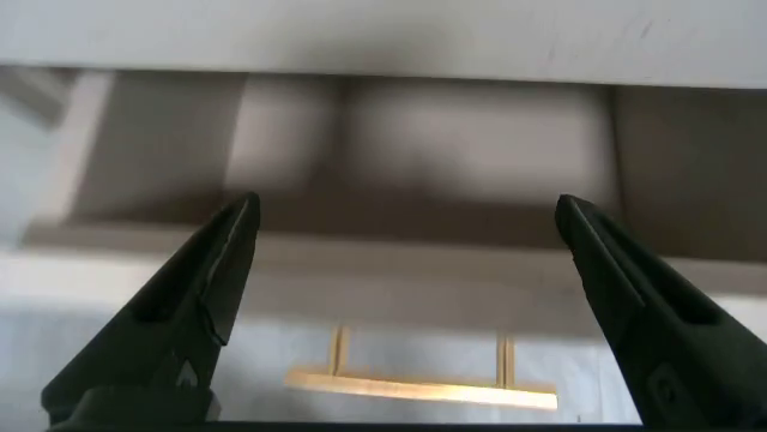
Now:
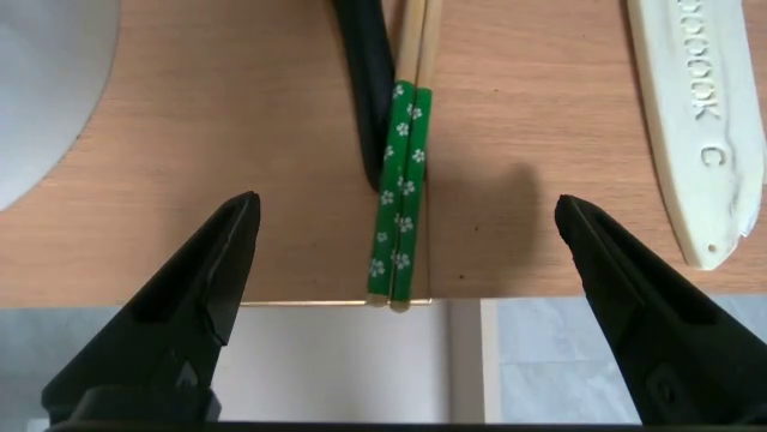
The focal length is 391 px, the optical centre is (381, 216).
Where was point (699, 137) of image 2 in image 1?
out of view
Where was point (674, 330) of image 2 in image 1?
on the gripper
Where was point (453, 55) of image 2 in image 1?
out of view
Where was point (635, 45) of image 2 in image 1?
out of view
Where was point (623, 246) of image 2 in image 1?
on the gripper
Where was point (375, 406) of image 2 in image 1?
out of view
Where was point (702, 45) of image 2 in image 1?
out of view
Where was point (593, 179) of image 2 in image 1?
out of view
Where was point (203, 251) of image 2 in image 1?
on the gripper
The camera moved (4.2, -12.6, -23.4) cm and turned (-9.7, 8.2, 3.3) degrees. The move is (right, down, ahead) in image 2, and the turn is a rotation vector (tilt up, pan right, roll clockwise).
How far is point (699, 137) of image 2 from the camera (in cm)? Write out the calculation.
Match in image 1: out of view, so can't triangulate
Estimated depth ≈ 15.4 cm
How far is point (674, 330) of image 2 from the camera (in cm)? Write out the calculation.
Match in image 1: it moves with the camera, so can't triangulate
Estimated depth ≈ 7.7 cm
